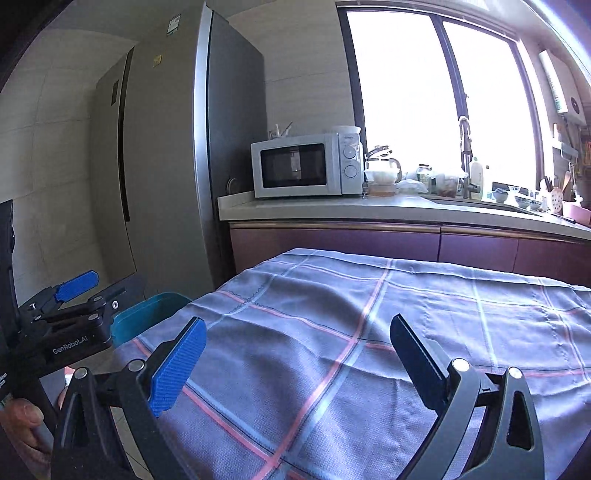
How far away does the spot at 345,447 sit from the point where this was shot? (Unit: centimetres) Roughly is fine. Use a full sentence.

The camera's distance to the spot at 345,447 comes out to 12 cm.

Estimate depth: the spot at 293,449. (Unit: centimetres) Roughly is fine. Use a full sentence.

Judging by eye, the spot at 293,449 is 12 cm from the camera.

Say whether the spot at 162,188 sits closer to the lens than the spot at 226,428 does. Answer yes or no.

no

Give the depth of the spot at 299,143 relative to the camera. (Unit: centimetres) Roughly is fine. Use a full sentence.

The camera is separated from the spot at 299,143 by 81 cm.

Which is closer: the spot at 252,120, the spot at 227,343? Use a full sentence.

Looking at the spot at 252,120 and the spot at 227,343, what sits nearer the lens is the spot at 227,343.

